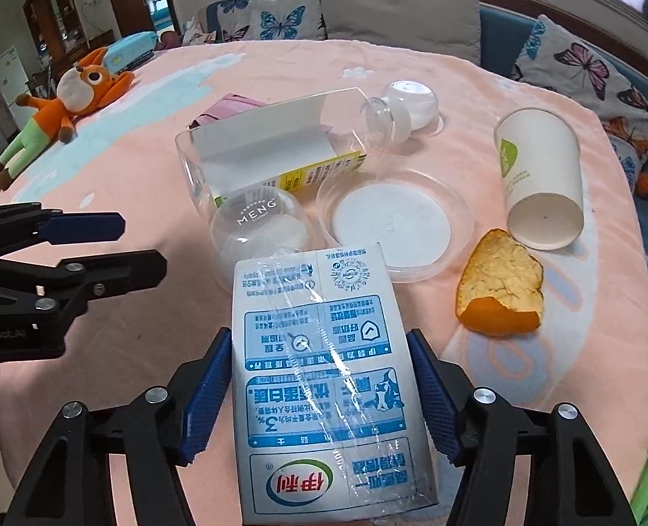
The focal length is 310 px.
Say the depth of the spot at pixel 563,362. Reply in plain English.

Depth: 12.6cm.

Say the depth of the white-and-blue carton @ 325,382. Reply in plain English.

Depth: 9.9cm.

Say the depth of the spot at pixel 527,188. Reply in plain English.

Depth: 14.5cm.

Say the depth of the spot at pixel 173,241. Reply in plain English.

Depth: 19.4cm.

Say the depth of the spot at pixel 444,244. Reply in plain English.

Depth: 17.6cm.

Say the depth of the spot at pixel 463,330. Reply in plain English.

Depth: 14.6cm.

